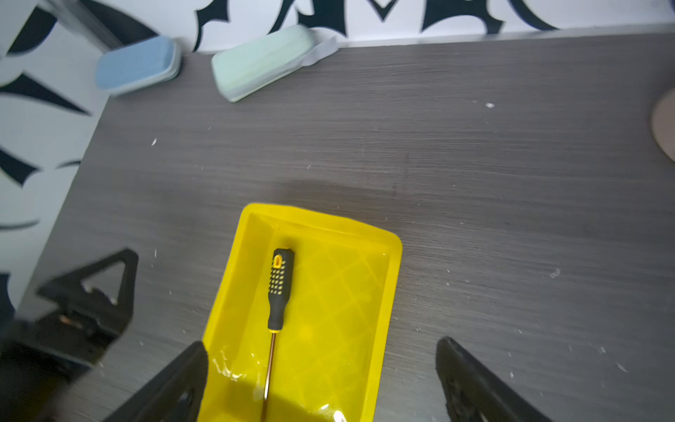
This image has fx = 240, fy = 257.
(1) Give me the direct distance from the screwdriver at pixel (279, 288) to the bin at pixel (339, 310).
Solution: about 7.7 cm
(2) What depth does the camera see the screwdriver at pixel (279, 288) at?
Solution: about 28.2 cm
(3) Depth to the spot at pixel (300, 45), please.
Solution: about 38.1 cm
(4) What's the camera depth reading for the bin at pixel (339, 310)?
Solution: about 28.4 cm
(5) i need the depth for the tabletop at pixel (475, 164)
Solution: about 30.4 cm
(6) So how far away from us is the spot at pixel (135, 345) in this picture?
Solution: about 34.3 cm
